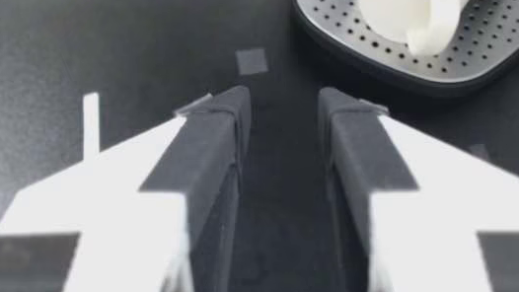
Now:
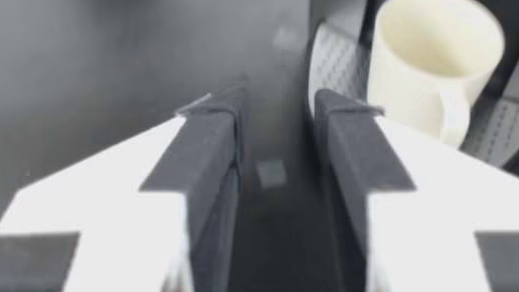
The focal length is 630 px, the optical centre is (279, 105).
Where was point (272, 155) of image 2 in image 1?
[254, 44]
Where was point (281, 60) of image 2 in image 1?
out of view
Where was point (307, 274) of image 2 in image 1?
[282, 172]
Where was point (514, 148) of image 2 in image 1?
[517, 43]
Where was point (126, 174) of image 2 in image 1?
on the gripper
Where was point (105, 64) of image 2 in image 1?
out of view
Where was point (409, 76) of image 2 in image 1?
out of view
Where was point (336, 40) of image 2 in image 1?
out of view
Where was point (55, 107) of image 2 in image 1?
out of view
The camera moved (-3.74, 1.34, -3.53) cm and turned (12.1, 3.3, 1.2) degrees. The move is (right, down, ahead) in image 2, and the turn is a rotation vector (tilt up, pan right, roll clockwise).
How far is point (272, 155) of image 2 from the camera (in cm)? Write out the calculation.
Match in image 1: (254, 44)
Lens distortion: small
Corrected for the turn = (254, 44) rotated by (-12.1, -3.3, -1.2) degrees = (217, 179)
Shift in x = 217 - 272 = -55 px
Pixels from centre = 217 - 279 = -62 px
Depth = (focal length × move right - pixels from centre × move ahead) / shift = (630 × (-3.74) - (-62) × (-3.53)) / (-55) = (-2356.2 - 218.86) / (-55) = -2575.06 / (-55) = 46.8 cm
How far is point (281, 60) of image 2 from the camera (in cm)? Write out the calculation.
Match in image 1: out of view, so can't triangulate
Depth ≈ 53.1 cm
